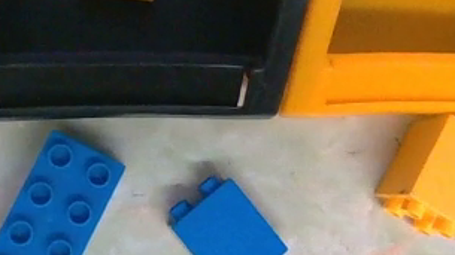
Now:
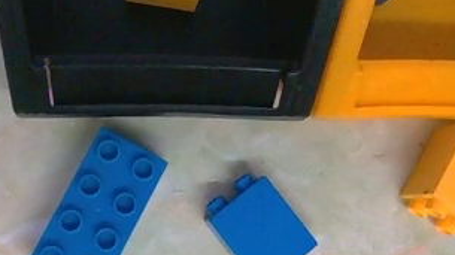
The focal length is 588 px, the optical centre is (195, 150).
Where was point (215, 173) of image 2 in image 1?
[178, 175]
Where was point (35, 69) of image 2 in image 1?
out of view
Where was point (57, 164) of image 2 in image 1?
[7, 169]
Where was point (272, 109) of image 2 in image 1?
[236, 108]
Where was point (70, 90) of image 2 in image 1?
[15, 91]
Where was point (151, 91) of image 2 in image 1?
[104, 91]
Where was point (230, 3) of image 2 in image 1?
out of view
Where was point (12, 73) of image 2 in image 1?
out of view
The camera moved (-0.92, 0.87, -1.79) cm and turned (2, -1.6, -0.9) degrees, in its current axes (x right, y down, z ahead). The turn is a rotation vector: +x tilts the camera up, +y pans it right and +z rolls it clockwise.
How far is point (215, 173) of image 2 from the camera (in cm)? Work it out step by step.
Match in image 1: (178, 175)
Lens distortion: small
Without the rotation = (178, 175) rotated by (-2, 1.6, 0.9) degrees = (194, 195)
Shift in y = 195 - 173 = 22 px
Pixels from centre = 195 - 150 = 45 px
Depth = (focal length · move down - pixels from centre · move ahead) / shift = (588 · 0.87 - 45 · (-1.79)) / 22 = (511.56 - (-80.55)) / 22 = 592.11 / 22 = 26.9 cm
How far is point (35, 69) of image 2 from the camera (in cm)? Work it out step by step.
Match in image 1: out of view, so can't triangulate
Depth by eye ≈ 21.5 cm
